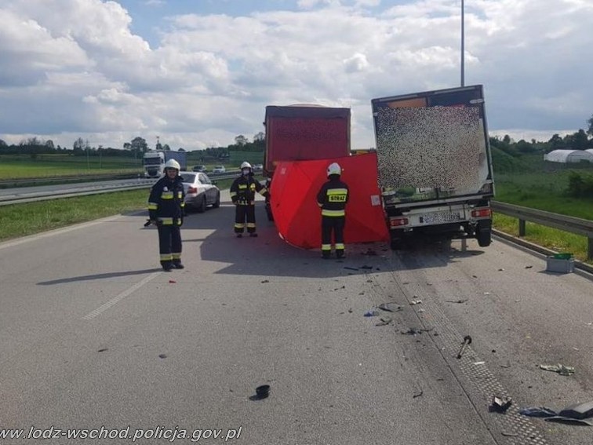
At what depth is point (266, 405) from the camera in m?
4.77

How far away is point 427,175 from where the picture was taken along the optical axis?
12.5 metres

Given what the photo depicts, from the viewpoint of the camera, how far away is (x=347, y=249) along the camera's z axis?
1375cm

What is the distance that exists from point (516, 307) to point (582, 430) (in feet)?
12.1

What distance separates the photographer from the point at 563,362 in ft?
18.7

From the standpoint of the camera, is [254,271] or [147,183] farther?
[147,183]

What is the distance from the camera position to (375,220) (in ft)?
45.3

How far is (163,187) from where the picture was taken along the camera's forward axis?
11.5 metres

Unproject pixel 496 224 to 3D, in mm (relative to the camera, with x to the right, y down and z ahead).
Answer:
(5502, 64, 18171)

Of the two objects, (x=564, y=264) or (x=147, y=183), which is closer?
(x=564, y=264)

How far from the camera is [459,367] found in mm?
5586

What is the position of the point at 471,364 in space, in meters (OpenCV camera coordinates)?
(1.49, 1.21, 5.66)

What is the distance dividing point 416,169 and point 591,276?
150 inches

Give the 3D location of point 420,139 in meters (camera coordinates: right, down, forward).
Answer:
(2.35, -1.57, 12.52)

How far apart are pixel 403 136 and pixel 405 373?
7734 millimetres

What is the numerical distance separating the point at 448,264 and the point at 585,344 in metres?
5.30

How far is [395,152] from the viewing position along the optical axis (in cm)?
1252

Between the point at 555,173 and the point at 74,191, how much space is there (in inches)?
1158

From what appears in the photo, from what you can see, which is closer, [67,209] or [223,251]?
[223,251]

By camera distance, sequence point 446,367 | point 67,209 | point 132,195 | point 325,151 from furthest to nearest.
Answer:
point 132,195 > point 67,209 > point 325,151 > point 446,367

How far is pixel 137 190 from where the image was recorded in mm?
42624

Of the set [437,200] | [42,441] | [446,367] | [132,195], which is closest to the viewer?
[42,441]

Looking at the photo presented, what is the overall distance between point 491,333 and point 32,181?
1895 inches
